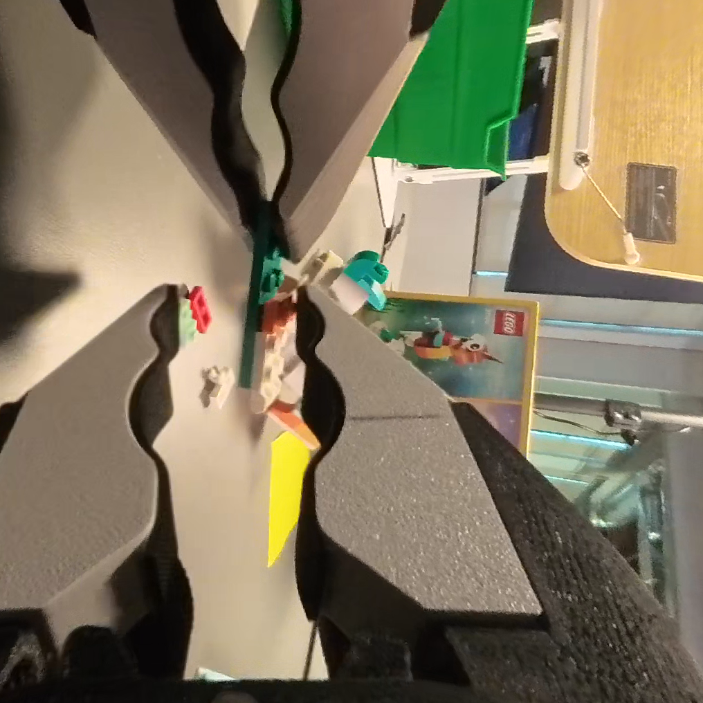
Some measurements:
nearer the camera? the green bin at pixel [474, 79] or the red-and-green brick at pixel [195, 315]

the red-and-green brick

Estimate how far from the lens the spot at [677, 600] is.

~472.4 cm

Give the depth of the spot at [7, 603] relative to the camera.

~5.8 cm

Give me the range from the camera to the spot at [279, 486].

~32.6 cm

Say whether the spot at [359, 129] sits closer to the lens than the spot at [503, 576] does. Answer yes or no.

no

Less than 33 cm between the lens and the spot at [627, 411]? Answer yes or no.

no

